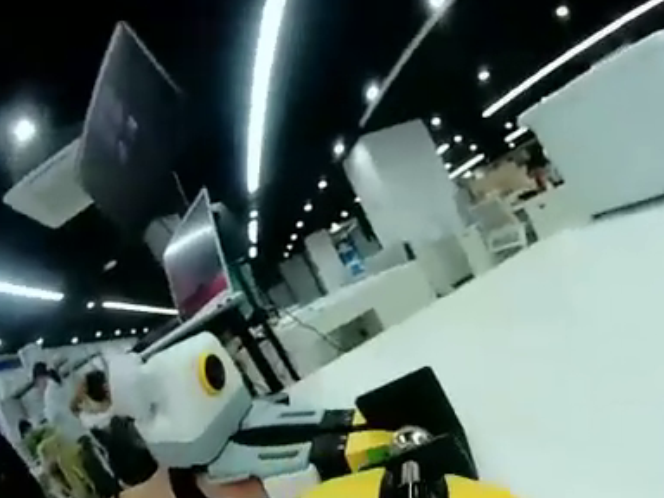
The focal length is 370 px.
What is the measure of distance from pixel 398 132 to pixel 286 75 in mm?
2238

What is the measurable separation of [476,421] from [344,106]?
4419 mm

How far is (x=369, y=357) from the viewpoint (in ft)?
1.701

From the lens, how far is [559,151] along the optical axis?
657mm

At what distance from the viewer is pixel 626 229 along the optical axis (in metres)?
0.431

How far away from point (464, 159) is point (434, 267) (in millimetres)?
2119

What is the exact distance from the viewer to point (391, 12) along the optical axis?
289.9 cm

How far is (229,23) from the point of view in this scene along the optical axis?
7.367 feet

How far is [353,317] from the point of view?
79.55 inches

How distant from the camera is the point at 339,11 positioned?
2.702m

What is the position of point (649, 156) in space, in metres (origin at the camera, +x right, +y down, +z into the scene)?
(0.561, -0.201, 0.472)

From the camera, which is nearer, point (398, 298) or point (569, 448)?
point (569, 448)

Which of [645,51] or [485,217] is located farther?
[485,217]

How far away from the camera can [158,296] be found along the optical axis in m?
4.894

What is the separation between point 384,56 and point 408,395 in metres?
4.012

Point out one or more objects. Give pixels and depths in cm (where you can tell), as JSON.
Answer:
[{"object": "knob", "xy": [405, 476]}, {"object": "laptop", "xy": [203, 253], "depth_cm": 78.1}]

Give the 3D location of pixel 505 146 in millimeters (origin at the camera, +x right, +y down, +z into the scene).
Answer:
(2340, -1519, 4583)

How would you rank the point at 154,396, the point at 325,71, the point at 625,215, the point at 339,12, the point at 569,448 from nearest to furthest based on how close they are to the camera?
the point at 569,448, the point at 154,396, the point at 625,215, the point at 339,12, the point at 325,71
